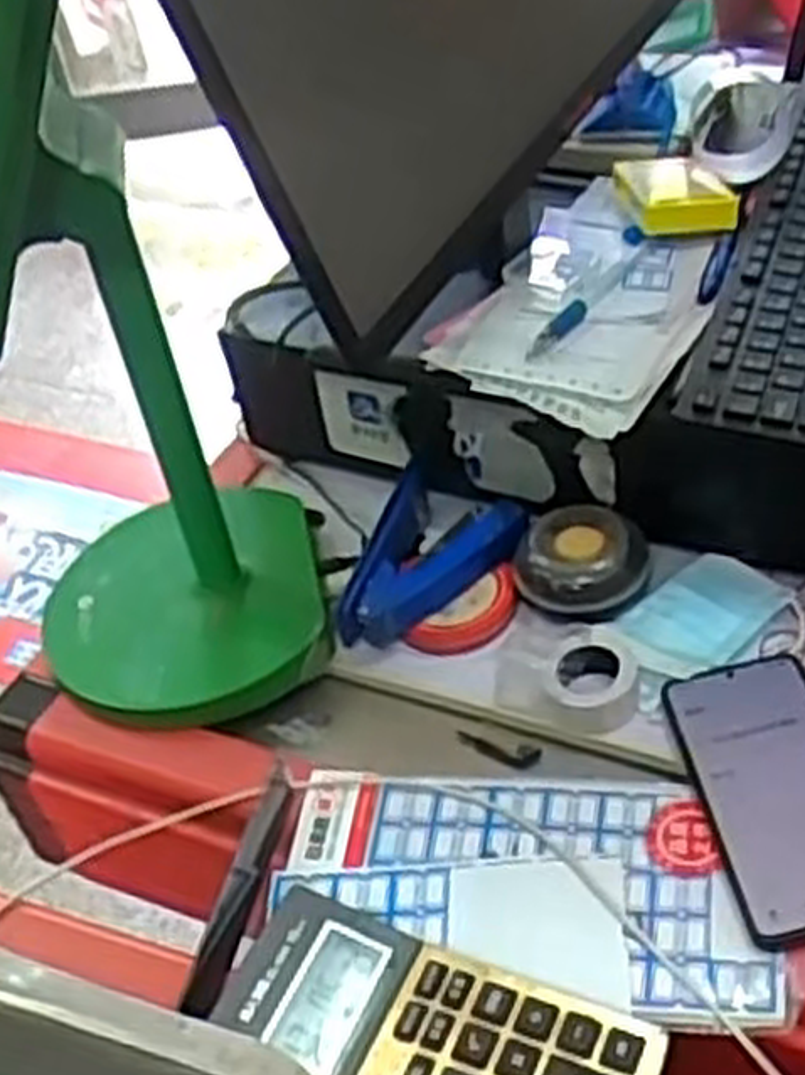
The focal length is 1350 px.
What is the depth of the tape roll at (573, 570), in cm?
75.6
